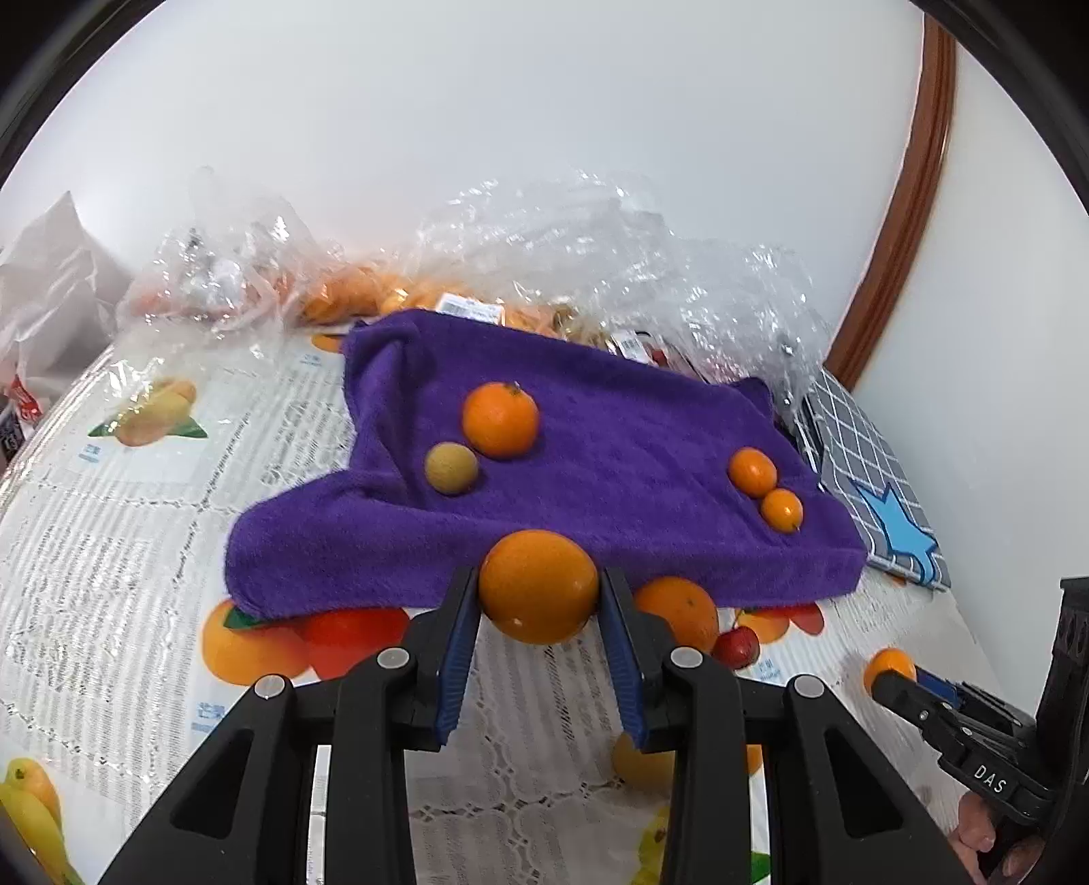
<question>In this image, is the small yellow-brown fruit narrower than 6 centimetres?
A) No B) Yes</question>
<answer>B) Yes</answer>
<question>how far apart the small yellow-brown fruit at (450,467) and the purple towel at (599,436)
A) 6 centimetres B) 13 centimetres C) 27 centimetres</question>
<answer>B) 13 centimetres</answer>
